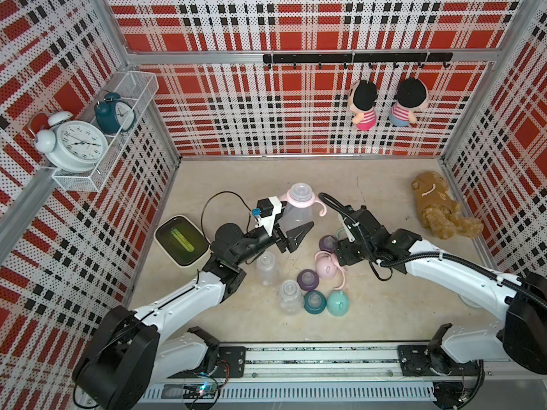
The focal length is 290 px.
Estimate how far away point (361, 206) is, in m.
0.704
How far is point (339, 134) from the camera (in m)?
1.233
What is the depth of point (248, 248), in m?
0.656
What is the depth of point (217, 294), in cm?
58.3
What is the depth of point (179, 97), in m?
1.051
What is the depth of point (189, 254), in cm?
89.5
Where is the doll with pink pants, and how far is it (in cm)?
(362, 99), 96.5 cm
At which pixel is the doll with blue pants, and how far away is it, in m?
(412, 94), 0.937 m
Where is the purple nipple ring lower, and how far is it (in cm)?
(308, 279), 87.5 cm
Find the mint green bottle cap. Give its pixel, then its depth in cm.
(338, 303), 80.7 cm
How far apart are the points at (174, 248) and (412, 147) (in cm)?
102.2
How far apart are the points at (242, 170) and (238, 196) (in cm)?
63.3
